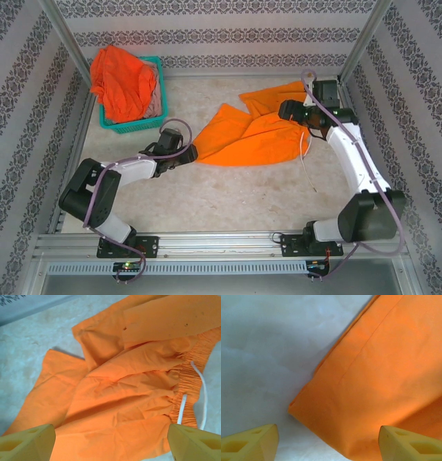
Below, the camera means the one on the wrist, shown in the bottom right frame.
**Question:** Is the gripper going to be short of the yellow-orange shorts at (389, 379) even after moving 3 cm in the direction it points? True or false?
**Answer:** True.

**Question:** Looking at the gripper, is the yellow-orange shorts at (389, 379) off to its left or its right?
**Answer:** Right.

